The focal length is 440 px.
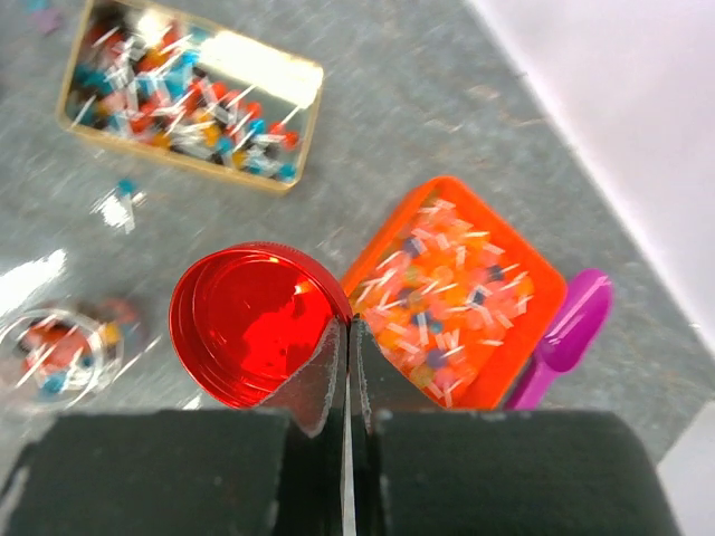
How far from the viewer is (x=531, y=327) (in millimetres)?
451

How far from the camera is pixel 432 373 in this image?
45.4cm

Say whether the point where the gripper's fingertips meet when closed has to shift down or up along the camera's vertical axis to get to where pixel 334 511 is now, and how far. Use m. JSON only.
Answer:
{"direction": "down", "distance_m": 0.017}

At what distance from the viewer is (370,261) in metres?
0.391

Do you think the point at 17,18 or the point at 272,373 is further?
the point at 17,18

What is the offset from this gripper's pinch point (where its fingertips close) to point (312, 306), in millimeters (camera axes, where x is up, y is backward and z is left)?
(8, 0, 13)

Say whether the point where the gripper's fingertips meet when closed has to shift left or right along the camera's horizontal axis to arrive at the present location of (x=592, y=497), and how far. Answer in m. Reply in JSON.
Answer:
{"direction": "right", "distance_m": 0.019}

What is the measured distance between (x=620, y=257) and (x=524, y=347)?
0.663 ft

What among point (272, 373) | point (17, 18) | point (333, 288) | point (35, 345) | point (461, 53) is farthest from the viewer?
point (461, 53)

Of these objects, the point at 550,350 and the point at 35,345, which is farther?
the point at 550,350

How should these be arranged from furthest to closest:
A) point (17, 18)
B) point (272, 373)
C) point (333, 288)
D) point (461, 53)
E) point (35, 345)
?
1. point (461, 53)
2. point (17, 18)
3. point (35, 345)
4. point (272, 373)
5. point (333, 288)

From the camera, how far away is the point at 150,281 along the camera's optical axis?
39.3cm

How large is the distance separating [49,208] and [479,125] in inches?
16.91

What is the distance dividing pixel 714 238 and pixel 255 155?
49.1cm

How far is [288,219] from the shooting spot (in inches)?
16.79

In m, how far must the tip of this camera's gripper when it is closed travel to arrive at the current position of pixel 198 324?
0.055

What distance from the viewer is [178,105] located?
389 millimetres

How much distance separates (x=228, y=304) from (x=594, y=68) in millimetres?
461

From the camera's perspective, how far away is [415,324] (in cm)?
44.8

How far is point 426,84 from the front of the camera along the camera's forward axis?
466mm

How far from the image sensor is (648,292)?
1.774 ft

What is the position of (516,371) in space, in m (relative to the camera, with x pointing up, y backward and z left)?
(-0.099, -0.424, -0.157)

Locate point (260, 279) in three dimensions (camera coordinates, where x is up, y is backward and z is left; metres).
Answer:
(-0.004, -0.148, 0.032)

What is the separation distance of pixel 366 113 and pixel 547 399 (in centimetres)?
37.8

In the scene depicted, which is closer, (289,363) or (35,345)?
(289,363)

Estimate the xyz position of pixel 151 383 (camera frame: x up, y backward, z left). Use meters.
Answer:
(-0.103, -0.392, 0.184)

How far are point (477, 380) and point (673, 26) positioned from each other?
0.365 m
